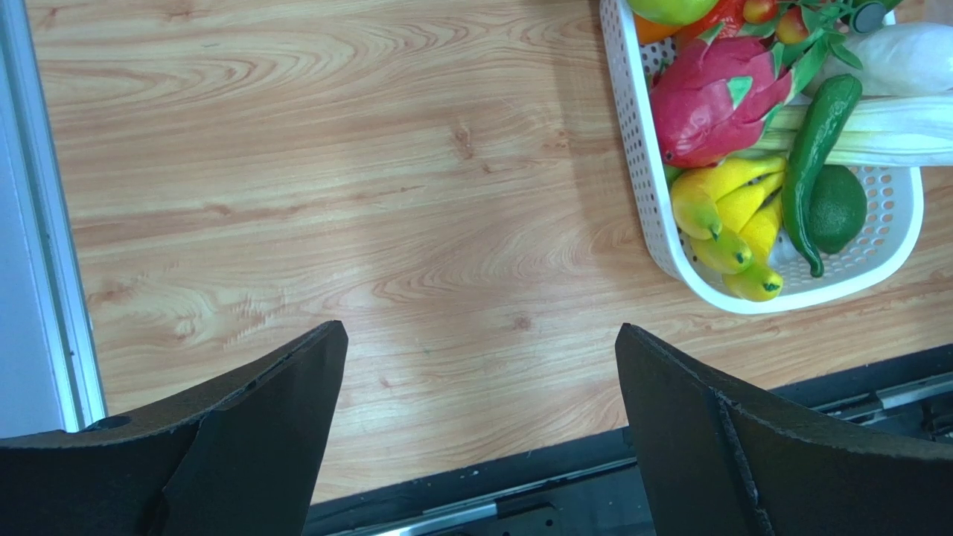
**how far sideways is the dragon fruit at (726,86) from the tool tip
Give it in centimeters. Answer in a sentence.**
Centering the tool tip on the dragon fruit at (726,86) calls for a sideways translation of 17 centimeters to the right.

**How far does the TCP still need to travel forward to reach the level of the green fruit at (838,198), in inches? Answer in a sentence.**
The forward offset of the green fruit at (838,198) from the gripper's fingertips along the tool axis is 9 inches.

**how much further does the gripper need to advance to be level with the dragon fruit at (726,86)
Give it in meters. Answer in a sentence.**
Along where the gripper points, the separation between its tips and the dragon fruit at (726,86) is 0.24 meters.

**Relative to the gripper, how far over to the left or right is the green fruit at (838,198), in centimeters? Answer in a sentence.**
I need to move sideways to line up with the green fruit at (838,198), and the move is 31 centimeters to the right.

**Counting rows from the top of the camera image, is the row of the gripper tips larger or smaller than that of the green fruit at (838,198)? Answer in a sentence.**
The row number is larger for the gripper tips.

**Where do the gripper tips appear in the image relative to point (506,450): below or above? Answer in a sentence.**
The gripper tips appear above point (506,450) in the image.

